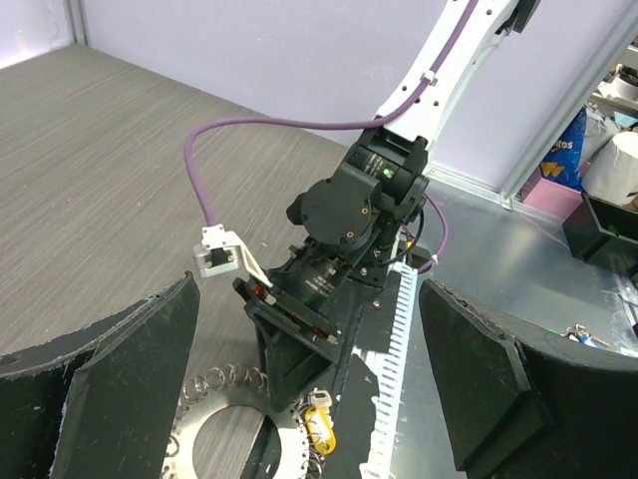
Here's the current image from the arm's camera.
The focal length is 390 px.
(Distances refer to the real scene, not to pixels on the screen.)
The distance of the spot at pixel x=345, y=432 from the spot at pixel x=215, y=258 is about 9.1 in.
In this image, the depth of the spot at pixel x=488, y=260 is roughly 26.5 in.
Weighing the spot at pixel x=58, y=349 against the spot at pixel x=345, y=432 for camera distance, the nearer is the spot at pixel x=58, y=349.
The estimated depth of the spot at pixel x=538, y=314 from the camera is 24.0 in.
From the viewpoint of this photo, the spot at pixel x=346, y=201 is 12.2 in away.
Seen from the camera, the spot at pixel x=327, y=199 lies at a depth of 12.3 in.
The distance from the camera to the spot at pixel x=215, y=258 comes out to 13.3 in.
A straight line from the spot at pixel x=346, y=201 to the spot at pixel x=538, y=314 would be 18.3 in long.
